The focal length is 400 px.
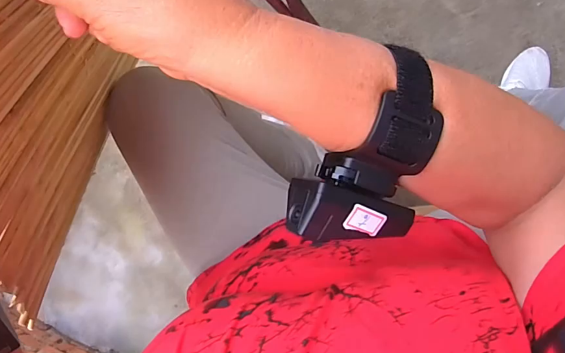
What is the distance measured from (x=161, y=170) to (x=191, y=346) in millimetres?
310

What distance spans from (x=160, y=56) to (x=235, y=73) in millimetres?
32

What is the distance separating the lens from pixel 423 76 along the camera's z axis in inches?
7.14

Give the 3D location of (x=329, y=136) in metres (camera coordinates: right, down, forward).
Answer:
(0.022, -0.018, 0.185)

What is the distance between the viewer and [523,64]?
2.111ft

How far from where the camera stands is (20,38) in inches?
8.52

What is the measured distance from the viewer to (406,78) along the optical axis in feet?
0.582

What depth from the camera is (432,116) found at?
0.179m

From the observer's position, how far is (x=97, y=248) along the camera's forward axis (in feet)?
3.529

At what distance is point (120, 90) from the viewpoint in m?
0.493

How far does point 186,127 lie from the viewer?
1.557 feet

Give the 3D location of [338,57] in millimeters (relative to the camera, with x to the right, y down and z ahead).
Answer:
(25, -50, 166)

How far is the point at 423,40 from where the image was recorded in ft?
2.508

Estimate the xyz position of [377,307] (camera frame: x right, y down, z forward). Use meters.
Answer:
(0.060, 0.078, 0.226)
